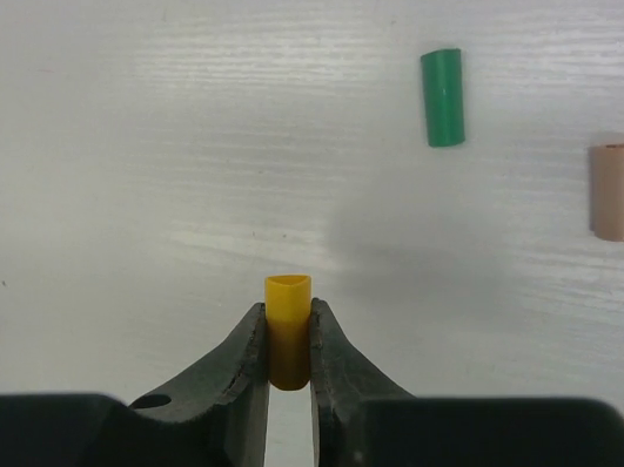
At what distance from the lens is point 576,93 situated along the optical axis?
0.149 m

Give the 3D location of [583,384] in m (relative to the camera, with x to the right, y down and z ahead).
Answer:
(0.102, 0.057, 0.172)

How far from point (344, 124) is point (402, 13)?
0.134ft

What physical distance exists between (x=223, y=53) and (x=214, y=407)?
0.145 metres

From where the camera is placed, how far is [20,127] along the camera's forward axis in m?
0.210

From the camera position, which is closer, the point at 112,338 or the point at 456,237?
the point at 456,237

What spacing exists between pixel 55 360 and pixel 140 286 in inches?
3.06

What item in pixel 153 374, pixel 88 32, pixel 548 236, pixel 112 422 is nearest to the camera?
pixel 112 422

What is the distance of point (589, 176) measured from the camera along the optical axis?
0.505 ft

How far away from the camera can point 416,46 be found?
158 mm

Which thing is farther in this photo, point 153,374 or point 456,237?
point 153,374

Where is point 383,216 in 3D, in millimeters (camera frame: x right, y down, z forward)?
(27, -6, 176)

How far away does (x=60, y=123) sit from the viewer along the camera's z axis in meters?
0.204

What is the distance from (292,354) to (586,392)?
12.2 centimetres

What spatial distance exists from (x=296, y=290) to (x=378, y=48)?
0.300 ft

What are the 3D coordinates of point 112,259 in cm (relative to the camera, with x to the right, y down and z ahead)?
(-9.4, 1.2, 21.6)

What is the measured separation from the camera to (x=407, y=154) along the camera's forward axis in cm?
16.8

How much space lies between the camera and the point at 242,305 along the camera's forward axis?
203mm

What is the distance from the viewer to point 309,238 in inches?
7.34

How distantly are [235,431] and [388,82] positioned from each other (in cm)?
13.1

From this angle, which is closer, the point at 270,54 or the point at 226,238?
the point at 270,54

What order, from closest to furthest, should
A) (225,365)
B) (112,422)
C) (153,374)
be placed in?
(112,422)
(225,365)
(153,374)

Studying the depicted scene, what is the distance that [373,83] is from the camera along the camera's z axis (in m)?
0.165
